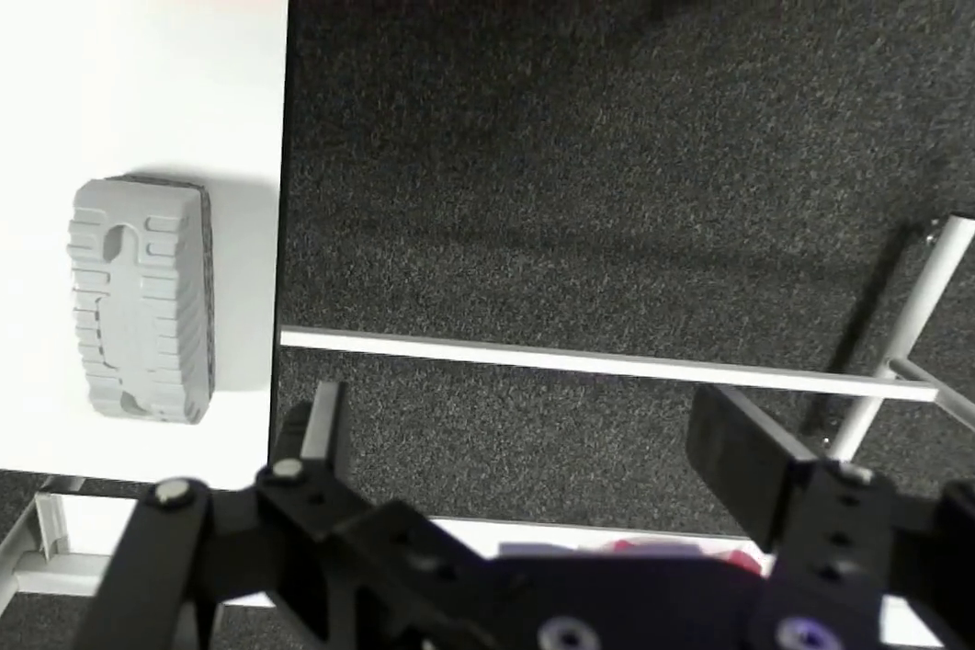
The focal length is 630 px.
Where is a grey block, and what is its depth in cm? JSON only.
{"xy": [137, 249], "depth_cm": 30.4}
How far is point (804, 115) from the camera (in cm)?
104.3
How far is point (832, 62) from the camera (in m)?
1.00
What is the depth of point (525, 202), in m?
1.10
